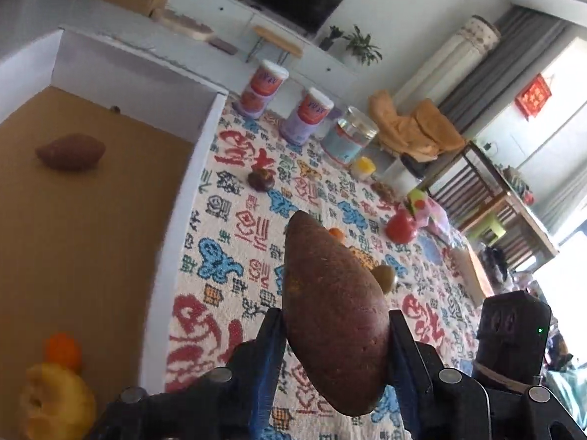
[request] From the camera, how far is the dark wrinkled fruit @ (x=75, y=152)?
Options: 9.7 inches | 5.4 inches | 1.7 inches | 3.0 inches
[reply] 9.7 inches
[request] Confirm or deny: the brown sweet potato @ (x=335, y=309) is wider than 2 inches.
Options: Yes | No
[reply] No
